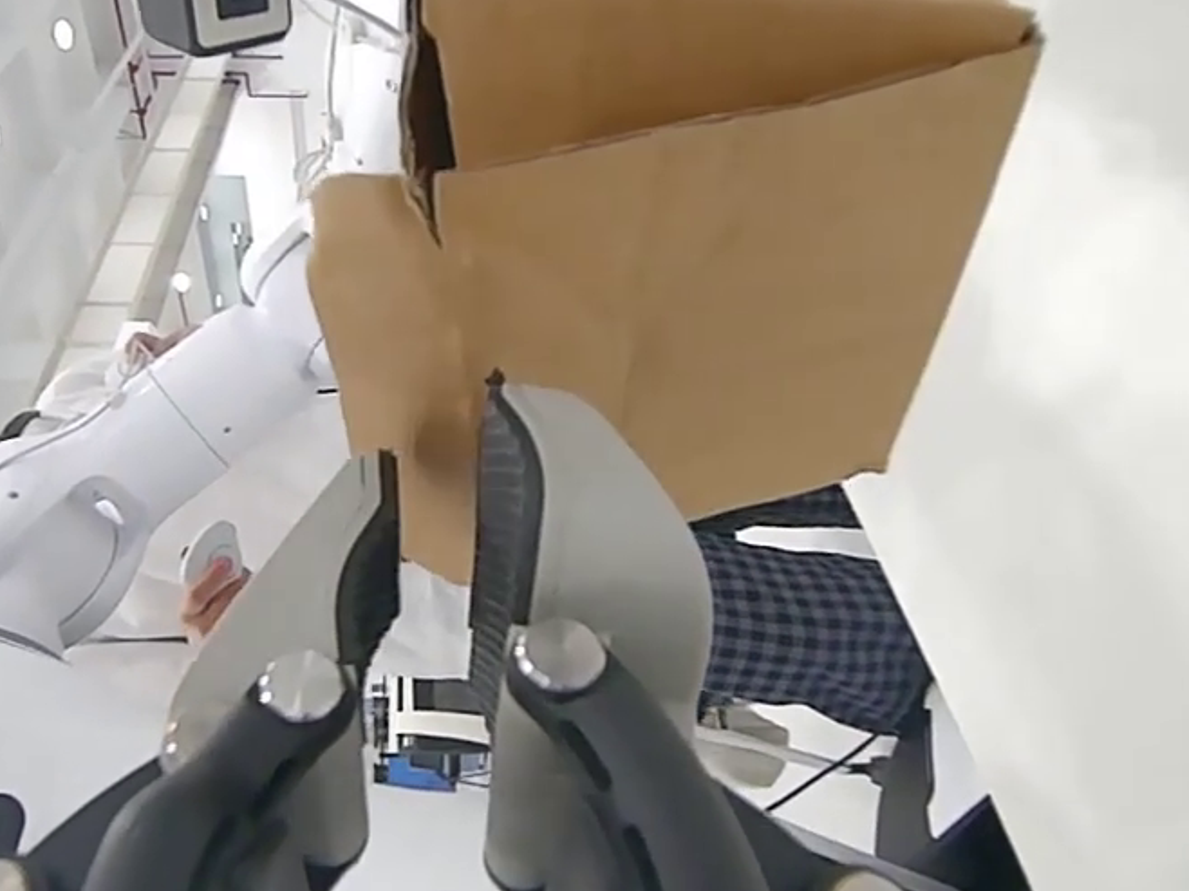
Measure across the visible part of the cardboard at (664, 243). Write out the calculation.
True size ≈ 10.2 cm
Edge pixels: (315, 243), (971, 243)
Apparent size = 971 − 315 = 656 px
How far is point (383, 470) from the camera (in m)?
0.12
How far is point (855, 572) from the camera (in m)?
0.88
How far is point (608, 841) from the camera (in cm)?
7.2
